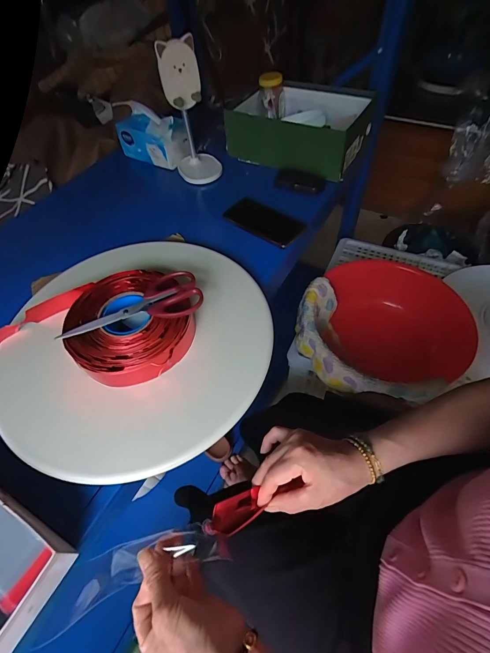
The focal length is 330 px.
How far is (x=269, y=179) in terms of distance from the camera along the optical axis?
80.3cm

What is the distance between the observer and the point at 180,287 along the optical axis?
1.564ft

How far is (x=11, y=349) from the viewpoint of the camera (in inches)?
19.11

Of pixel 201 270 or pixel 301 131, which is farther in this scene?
pixel 301 131

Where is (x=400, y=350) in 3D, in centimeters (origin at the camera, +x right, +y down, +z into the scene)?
(34.4, 5.2, 72.4)

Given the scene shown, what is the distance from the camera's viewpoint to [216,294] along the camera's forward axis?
532mm

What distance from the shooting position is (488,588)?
19.4 centimetres

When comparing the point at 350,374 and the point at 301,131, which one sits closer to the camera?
the point at 350,374

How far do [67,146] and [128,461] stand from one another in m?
1.123

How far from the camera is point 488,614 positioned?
0.613 feet

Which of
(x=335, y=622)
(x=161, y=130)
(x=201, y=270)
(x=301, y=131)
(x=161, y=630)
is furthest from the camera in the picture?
(x=161, y=130)

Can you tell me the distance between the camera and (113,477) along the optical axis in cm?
38.4

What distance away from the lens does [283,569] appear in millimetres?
409

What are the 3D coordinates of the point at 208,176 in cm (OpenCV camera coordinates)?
(-9.1, -37.2, 80.8)

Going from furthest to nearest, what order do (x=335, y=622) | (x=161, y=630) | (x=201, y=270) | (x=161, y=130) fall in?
1. (x=161, y=130)
2. (x=201, y=270)
3. (x=335, y=622)
4. (x=161, y=630)

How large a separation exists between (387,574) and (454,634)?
11.8cm

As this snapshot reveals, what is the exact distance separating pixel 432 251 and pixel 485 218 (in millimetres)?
196

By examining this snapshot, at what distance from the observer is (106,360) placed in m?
0.427

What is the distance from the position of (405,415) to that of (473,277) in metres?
0.633

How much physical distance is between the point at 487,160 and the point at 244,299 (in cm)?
104.9

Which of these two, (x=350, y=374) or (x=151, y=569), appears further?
(x=350, y=374)

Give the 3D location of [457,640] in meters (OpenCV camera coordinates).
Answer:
(0.126, 0.186, 0.194)

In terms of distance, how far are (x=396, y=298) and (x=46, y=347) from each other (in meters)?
0.707
